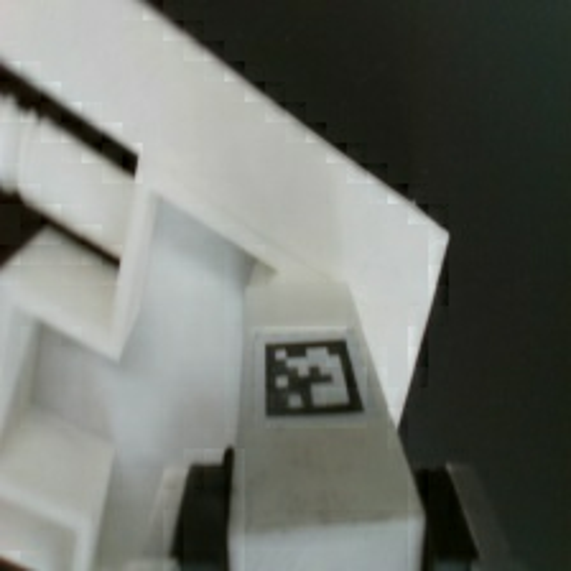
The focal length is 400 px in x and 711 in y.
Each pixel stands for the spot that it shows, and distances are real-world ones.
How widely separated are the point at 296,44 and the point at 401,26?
3.7cm

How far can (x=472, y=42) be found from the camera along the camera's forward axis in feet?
0.48

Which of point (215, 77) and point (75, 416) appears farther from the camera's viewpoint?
point (75, 416)

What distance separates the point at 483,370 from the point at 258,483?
0.13m

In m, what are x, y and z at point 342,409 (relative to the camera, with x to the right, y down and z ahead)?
(0.010, 0.014, 0.077)

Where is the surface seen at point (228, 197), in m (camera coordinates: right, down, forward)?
(-0.018, -0.014, 0.117)

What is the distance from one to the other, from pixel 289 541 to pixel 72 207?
0.10 metres

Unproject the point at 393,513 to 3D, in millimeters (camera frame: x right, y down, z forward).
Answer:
(16, 21, 63)

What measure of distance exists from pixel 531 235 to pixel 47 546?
0.20 m

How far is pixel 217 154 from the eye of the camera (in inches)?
4.49

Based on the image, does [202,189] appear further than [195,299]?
No

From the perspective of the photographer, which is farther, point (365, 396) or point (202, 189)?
point (202, 189)

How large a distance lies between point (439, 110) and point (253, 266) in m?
0.07

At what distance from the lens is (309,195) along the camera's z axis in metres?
0.12

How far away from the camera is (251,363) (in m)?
0.09

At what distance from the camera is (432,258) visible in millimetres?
126

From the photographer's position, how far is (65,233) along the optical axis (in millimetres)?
145

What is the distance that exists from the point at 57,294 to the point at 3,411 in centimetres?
2.9

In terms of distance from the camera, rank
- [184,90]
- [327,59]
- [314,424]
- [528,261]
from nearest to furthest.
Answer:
[314,424], [184,90], [327,59], [528,261]

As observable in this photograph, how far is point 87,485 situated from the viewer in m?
0.14

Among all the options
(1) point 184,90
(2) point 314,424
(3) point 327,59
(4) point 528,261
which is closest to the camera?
(2) point 314,424

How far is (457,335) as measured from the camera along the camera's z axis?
0.16 meters

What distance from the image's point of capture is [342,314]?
0.10m
